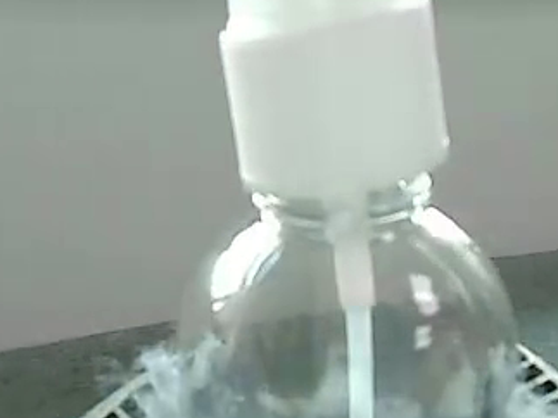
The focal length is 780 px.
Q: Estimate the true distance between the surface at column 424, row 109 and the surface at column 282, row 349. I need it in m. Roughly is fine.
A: Estimated: 0.03 m.
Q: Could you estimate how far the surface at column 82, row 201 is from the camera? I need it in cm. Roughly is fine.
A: About 47 cm.
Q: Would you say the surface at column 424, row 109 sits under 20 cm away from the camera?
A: Yep
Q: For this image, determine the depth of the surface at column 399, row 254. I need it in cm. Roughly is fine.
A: The camera is 10 cm from the surface at column 399, row 254.
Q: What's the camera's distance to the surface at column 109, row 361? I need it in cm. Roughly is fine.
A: 47 cm.
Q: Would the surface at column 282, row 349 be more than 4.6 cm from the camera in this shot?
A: Yep
